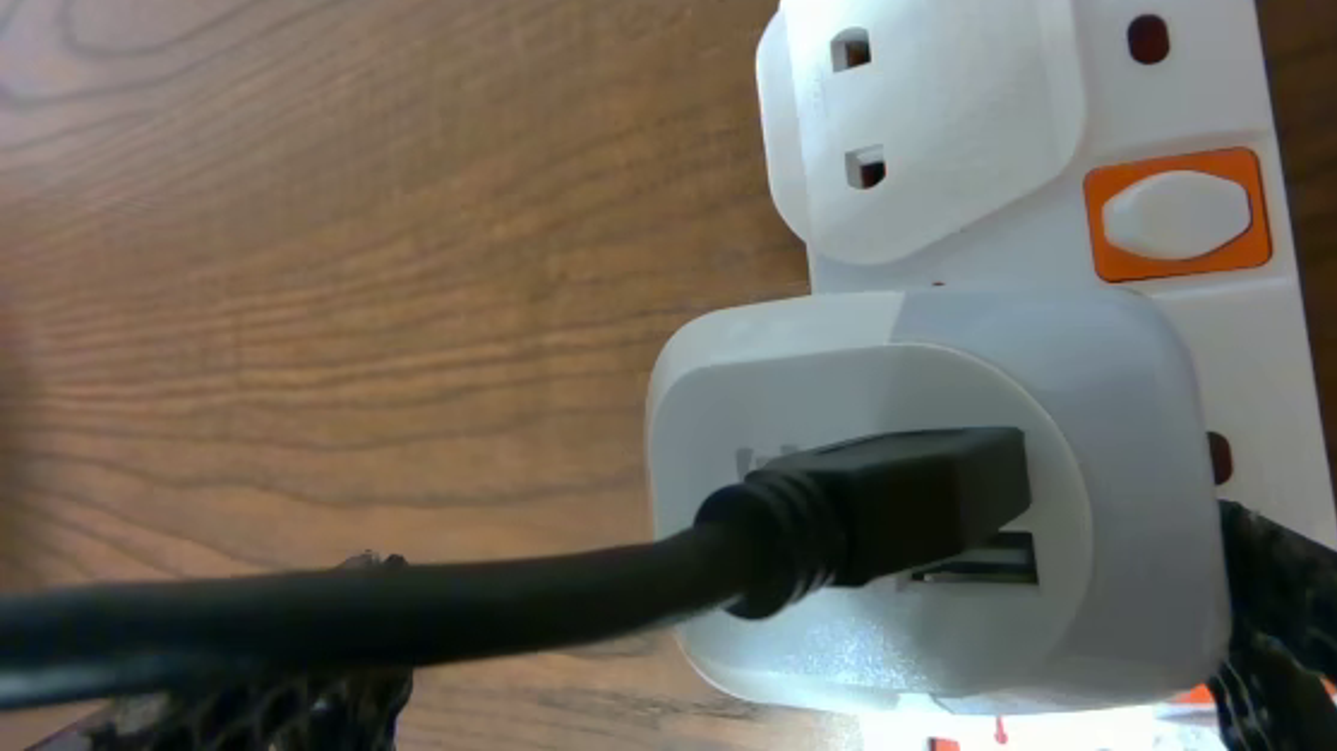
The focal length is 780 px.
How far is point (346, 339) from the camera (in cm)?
22.5
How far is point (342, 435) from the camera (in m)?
0.226
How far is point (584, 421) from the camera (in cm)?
17.9
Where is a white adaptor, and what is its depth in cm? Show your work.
Location: (1016, 92)
Opposite edges: (658, 362), (1293, 263)
Size in the image = √((1293 - 658)² + (362 - 263)²) = 643 px
Actual size ≈ 8.2 cm
Depth = focal length · actual size / size in the image = 780 · 8.2 / 643 = 9.9 cm
